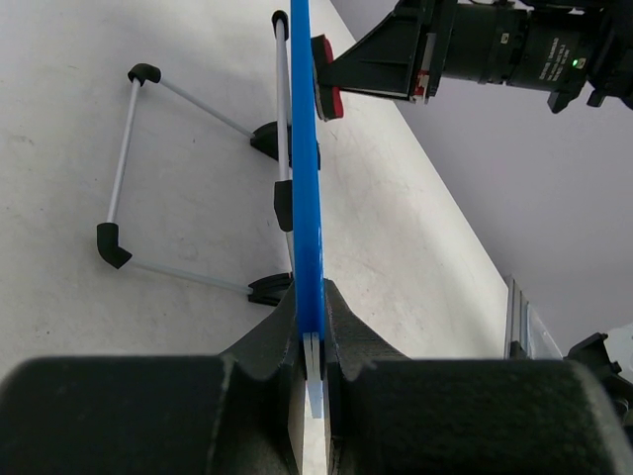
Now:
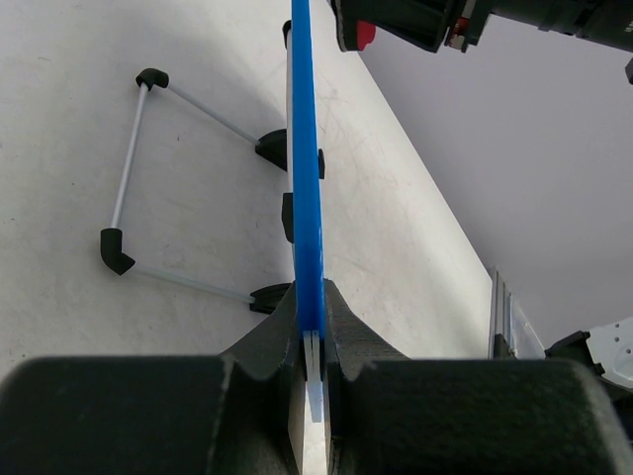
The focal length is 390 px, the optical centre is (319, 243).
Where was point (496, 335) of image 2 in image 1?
[512, 342]
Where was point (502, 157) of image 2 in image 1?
[516, 164]
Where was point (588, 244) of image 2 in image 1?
[608, 251]
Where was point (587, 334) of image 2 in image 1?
[604, 336]
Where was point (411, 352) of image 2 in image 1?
[420, 353]
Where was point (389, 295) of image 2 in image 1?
[400, 297]
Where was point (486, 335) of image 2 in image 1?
[501, 341]
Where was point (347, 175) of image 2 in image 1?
[359, 180]
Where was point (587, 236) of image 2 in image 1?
[607, 242]
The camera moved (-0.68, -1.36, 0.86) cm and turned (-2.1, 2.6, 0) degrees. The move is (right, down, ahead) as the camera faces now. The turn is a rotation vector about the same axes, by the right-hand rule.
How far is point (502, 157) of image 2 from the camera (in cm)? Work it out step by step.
Match in image 1: (516, 164)
Lens distortion: small
Corrected for the turn = (516, 164) rotated by (2.1, -2.6, 0) degrees = (496, 151)
Shift in x = 496 − 502 = -6 px, too small to triangulate
Depth by eye ≈ 71.1 cm
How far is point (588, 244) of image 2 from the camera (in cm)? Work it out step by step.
Match in image 1: (608, 251)
Lens distortion: small
Corrected for the turn = (608, 251) rotated by (2.1, -2.6, 0) degrees = (581, 237)
Shift in x = 581 − 588 = -7 px, too small to triangulate
Depth by eye ≈ 72.1 cm
